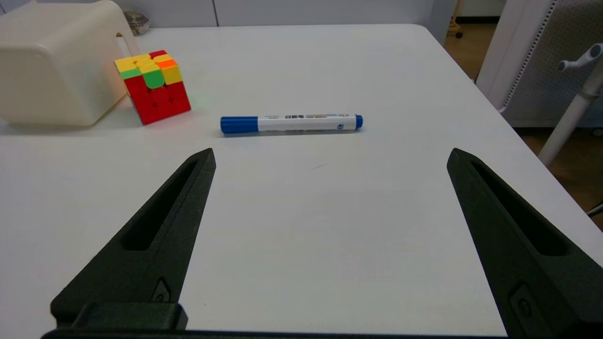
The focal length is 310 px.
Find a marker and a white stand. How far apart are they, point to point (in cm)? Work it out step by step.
Marker: at (290, 123), depth ~ 36.0 cm
White stand: at (570, 120), depth ~ 101.1 cm
Offset in the image plane ~ 91.8 cm
Depth offset = 101.1 - 36.0 = 65.1 cm
Total distance = sqrt(offset in the image plane**2 + depth offset**2) = sqrt(91.8**2 + 65.1**2) = 112.5 cm
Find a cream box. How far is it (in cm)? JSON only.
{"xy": [58, 70], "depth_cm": 31.9}
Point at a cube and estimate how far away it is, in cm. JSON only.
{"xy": [153, 86], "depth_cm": 36.0}
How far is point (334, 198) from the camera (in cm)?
30.1
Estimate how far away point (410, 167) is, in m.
0.33
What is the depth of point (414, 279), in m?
0.24
